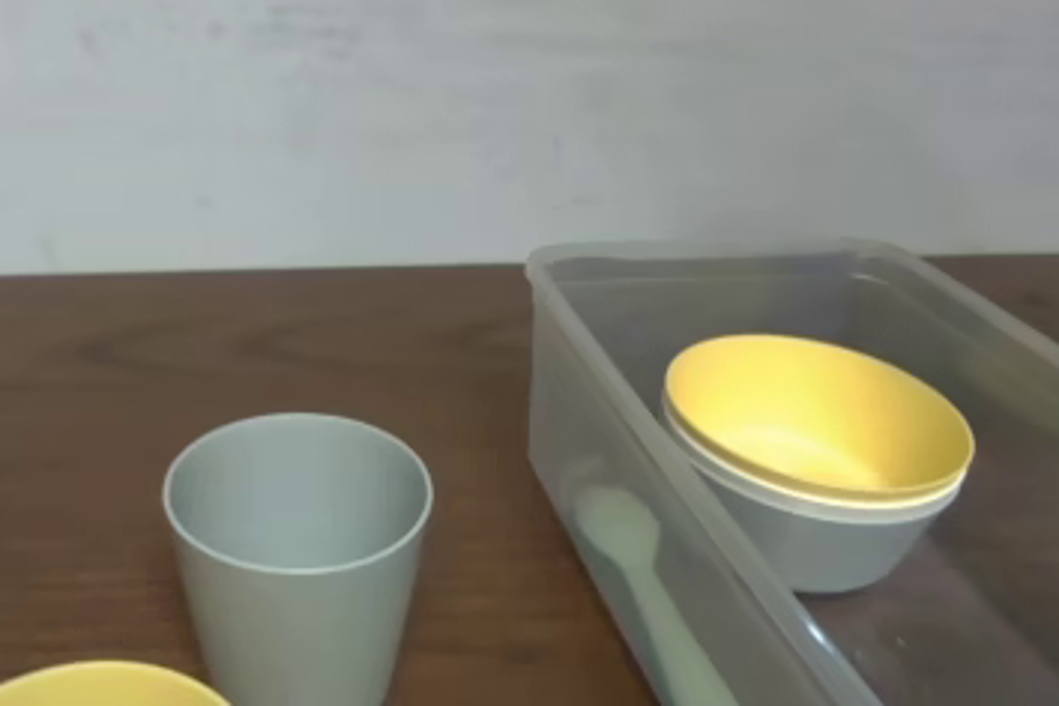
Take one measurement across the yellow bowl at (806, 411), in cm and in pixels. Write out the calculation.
Real span ≈ 11.8 cm
Edge pixels: (669, 371), (964, 469)
Apparent span = sqrt((964 - 669)^2 + (469 - 371)^2) = 311 px
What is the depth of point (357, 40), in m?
0.538
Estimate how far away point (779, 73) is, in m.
0.603
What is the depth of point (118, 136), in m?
0.538
